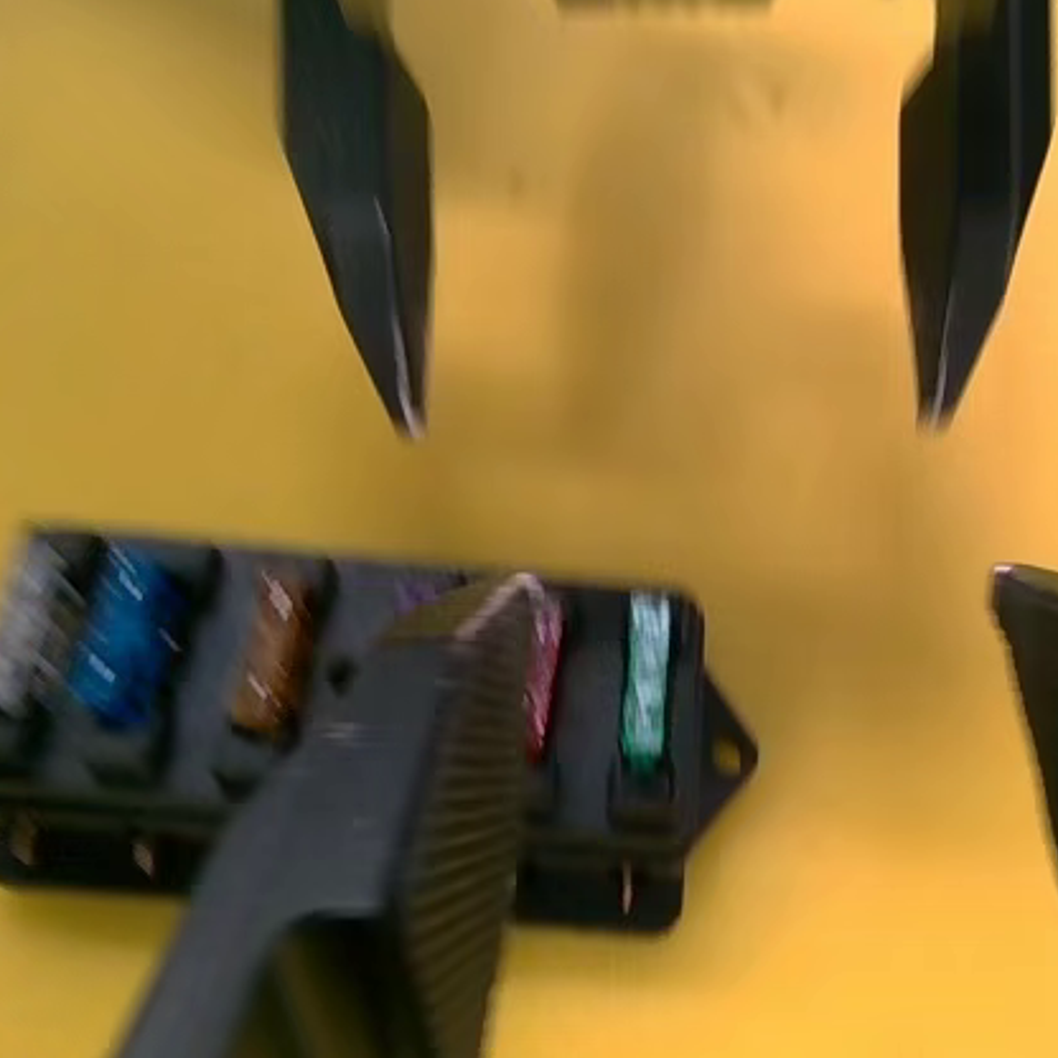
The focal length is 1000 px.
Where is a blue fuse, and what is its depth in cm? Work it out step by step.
Position in the image: (138, 601)
Edges: (106, 728), (155, 560)
Apparent size = √((155 - 106)² + (728 - 560)²) = 175 px
Real size ≈ 2.3 cm
Depth = focal length × real size / apparent size = 1000 × 2.3 / 175 = 13.1 cm
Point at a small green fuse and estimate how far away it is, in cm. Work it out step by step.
Position in the image: (647, 609)
Edges: (641, 774), (649, 594)
Apparent size = √((649 - 641)² + (774 - 594)²) = 180 px
Real size ≈ 2.5 cm
Depth = focal length × real size / apparent size = 1000 × 2.5 / 180 = 13.9 cm
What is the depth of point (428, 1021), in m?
0.061
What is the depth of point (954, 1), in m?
0.135
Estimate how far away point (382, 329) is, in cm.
13.2
